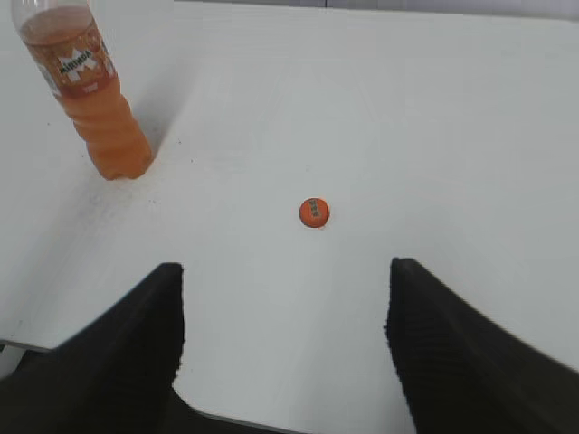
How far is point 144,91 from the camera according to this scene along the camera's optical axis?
553mm

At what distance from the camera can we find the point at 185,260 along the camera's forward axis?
0.406 metres

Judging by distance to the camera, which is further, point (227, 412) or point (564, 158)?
point (564, 158)

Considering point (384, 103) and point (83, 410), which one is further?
point (384, 103)

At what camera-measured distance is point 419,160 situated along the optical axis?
1.520 feet

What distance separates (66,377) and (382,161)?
1.387ft

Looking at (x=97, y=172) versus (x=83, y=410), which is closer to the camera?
(x=83, y=410)

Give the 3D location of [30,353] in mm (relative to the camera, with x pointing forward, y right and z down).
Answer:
(368, -215, 126)

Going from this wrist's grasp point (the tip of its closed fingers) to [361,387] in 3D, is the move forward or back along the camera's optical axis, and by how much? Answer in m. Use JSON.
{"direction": "forward", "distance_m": 0.212}

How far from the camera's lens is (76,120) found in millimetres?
416

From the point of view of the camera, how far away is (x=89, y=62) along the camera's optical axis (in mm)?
377

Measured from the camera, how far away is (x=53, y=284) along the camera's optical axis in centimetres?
39.6

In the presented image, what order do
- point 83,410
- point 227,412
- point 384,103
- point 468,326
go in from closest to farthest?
1. point 83,410
2. point 468,326
3. point 227,412
4. point 384,103

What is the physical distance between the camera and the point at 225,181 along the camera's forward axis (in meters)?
0.461

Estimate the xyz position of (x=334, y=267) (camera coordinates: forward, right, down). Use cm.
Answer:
(39.5, 3.8, 5.9)

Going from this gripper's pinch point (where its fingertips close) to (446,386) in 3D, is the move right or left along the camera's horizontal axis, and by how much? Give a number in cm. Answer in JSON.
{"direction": "right", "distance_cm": 3.0}

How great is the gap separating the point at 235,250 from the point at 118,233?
11.6 cm

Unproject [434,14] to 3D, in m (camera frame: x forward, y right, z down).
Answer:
(0.621, 0.198, -0.258)

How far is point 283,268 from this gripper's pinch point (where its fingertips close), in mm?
278

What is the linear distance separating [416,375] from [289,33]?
0.578m

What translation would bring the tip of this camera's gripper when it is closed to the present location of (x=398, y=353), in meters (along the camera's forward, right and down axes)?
(-0.009, 0.028, 0.013)

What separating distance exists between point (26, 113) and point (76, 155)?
0.108 m

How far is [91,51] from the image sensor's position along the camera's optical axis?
1.228 feet

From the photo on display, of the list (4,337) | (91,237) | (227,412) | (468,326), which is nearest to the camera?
(468,326)

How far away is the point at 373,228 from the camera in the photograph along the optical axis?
0.417 metres

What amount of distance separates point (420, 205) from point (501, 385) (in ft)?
1.234

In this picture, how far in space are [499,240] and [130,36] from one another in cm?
53.7
